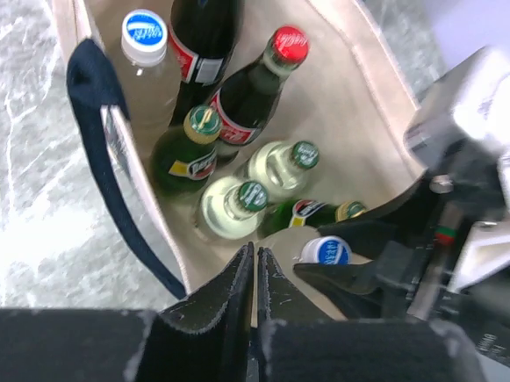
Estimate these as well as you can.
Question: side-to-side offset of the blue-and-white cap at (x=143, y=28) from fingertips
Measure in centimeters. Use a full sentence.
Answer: The off-center distance of the blue-and-white cap at (x=143, y=28) from the gripper centerline is 8.4 cm left.

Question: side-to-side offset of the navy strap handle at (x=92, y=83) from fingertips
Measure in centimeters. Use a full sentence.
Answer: The off-center distance of the navy strap handle at (x=92, y=83) from the gripper centerline is 8.8 cm left.

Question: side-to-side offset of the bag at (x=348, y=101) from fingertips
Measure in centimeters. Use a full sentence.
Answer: The off-center distance of the bag at (x=348, y=101) from the gripper centerline is 7.4 cm right.

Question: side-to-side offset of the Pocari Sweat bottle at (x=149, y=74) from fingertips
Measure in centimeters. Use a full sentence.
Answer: The off-center distance of the Pocari Sweat bottle at (x=149, y=74) from the gripper centerline is 9.0 cm left.

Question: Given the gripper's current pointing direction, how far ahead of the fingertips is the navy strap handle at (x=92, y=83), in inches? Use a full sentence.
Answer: The navy strap handle at (x=92, y=83) lies ahead of the gripper tips, along the gripper axis, by 3.2 in.

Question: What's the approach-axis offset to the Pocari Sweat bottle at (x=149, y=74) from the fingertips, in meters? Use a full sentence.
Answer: Measured along the approach axis, the fingertips are short of the Pocari Sweat bottle at (x=149, y=74) by 0.169 m.

